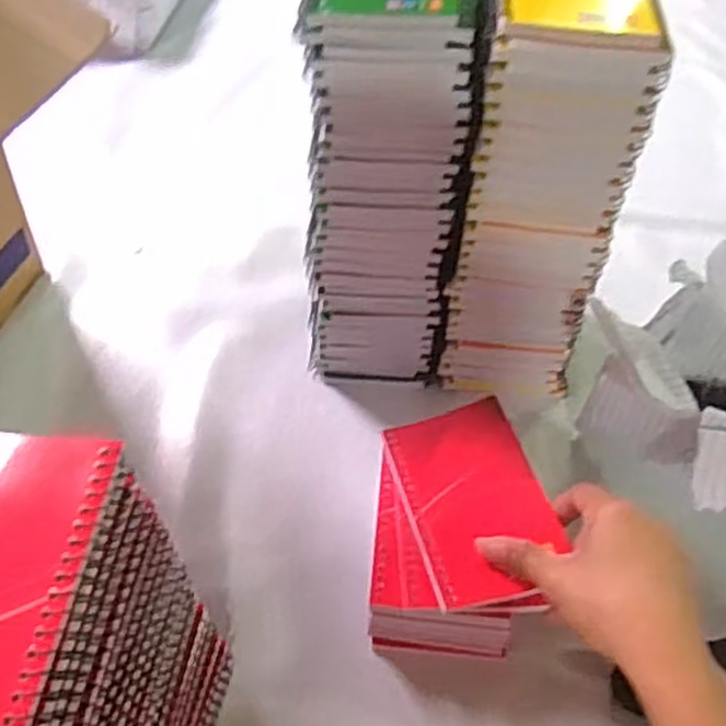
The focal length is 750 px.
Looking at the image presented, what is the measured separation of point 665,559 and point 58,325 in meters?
0.495

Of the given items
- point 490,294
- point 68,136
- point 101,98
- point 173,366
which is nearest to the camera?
point 490,294

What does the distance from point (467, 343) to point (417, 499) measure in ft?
0.504

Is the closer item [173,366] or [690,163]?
[173,366]

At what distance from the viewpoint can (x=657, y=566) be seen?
37.1cm

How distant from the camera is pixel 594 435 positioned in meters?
0.556

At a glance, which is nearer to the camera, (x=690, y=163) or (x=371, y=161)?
(x=371, y=161)

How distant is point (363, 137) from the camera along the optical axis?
1.524ft

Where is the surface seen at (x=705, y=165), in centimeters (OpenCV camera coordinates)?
(36.3, -20.7, 83.7)

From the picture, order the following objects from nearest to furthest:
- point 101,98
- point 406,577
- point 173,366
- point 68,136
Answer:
point 406,577, point 173,366, point 68,136, point 101,98

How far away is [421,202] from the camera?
1.620 feet

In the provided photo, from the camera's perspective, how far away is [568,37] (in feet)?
1.331

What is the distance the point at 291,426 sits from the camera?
57.1cm

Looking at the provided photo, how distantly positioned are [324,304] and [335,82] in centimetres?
16.3

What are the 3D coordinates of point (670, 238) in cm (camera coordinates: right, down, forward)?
(27.8, -11.1, 70.9)

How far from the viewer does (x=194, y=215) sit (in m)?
0.739

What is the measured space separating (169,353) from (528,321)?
28.8 centimetres

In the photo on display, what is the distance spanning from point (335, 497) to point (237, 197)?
368 millimetres

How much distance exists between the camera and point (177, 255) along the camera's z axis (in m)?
0.700

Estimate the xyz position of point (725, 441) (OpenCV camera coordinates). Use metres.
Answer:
(0.203, 0.046, 0.437)

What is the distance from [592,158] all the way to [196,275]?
14.61 inches

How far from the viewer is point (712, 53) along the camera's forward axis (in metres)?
1.044

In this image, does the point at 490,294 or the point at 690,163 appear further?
the point at 690,163
